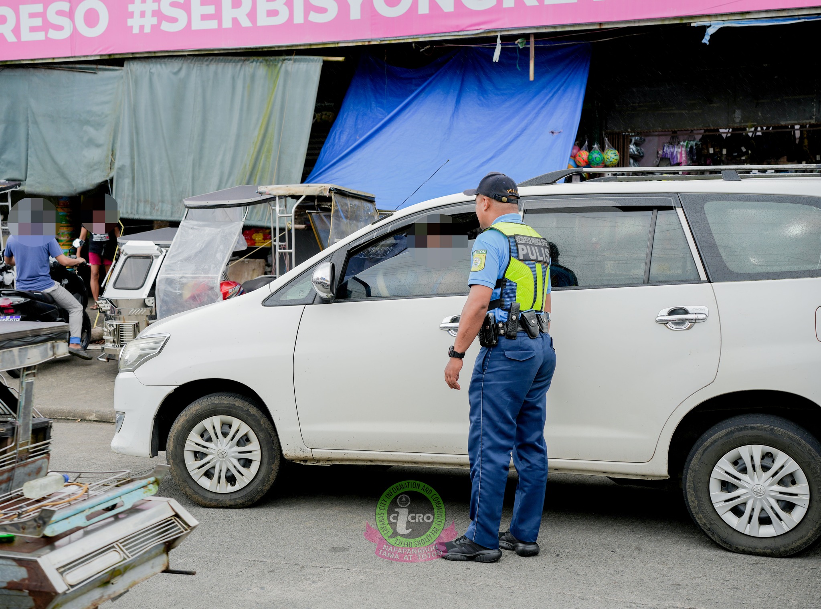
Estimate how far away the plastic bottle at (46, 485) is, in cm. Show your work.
Opposite edges: (23, 494), (65, 476)
Physical size: about 16.1 cm
Size in the image = sqrt((65 - 23)^2 + (494 - 476)^2) = 46 px
Focal length: about 790 px
Depth = focal length * physical size / size in the image = 790 * 16.1 / 46 = 276.5 cm
